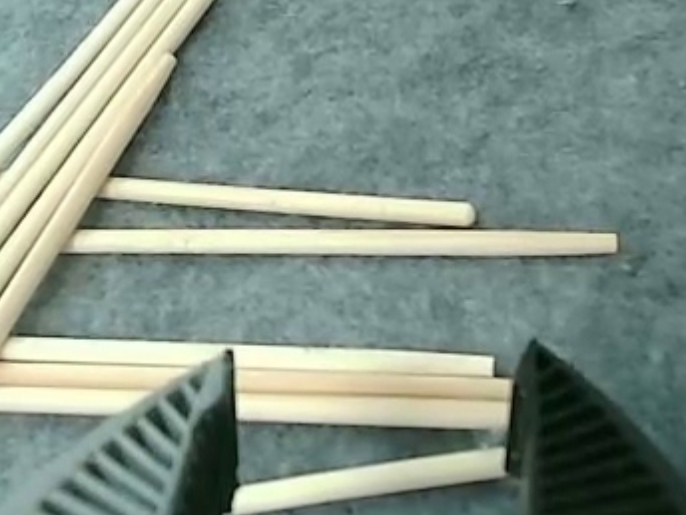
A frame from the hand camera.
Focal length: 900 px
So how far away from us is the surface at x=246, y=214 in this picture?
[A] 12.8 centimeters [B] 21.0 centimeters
[B]
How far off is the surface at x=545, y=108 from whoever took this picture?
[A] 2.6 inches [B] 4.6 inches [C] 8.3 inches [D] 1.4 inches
[C]
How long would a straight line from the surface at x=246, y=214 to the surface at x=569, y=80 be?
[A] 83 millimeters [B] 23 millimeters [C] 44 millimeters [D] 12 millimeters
[A]
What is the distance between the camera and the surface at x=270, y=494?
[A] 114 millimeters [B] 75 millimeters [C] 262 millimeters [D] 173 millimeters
[D]
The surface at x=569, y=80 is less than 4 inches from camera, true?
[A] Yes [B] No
[B]
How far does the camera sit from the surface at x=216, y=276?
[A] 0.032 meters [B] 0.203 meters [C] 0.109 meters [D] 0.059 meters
[B]
